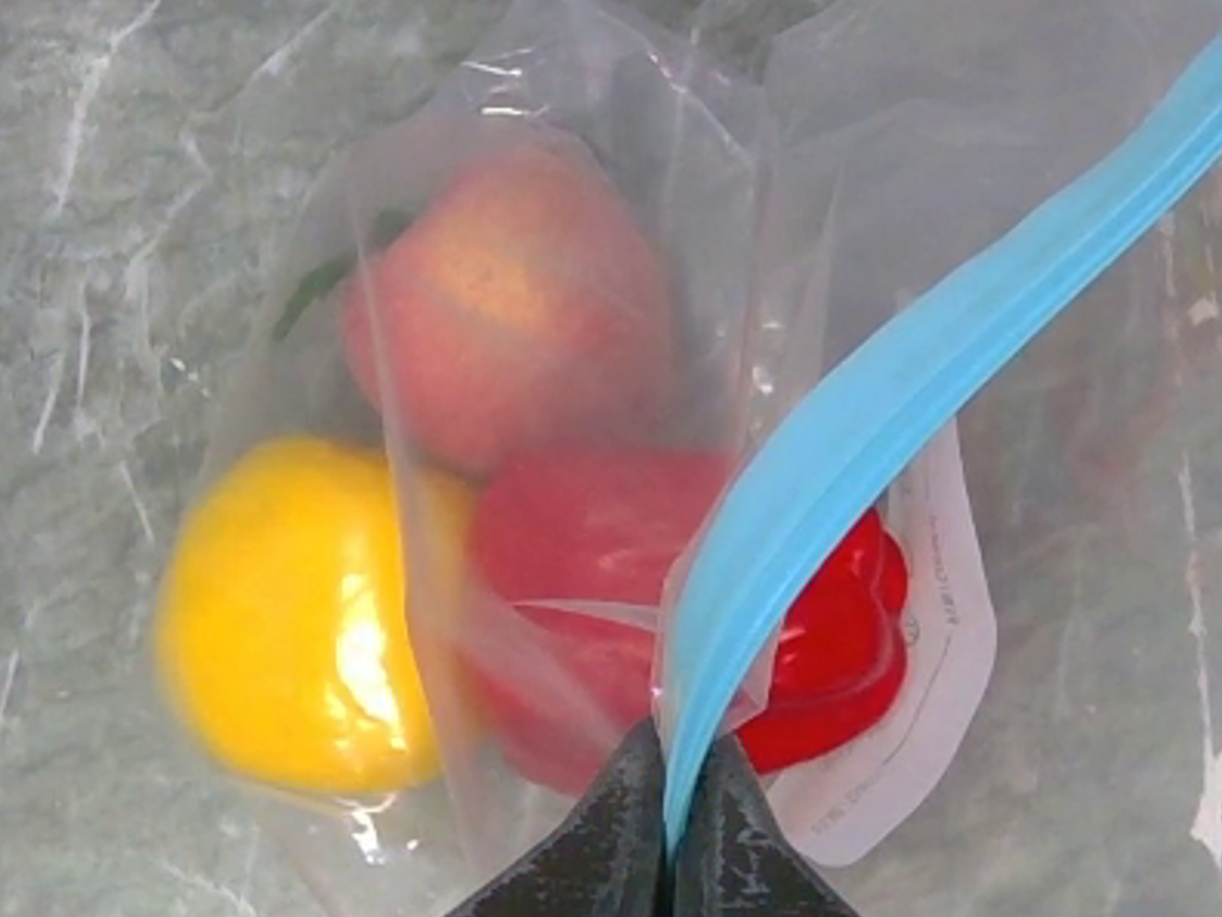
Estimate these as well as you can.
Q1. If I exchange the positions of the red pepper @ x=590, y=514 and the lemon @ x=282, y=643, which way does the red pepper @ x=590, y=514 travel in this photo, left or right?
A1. left

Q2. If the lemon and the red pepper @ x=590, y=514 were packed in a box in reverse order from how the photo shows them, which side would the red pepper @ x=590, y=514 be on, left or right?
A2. left

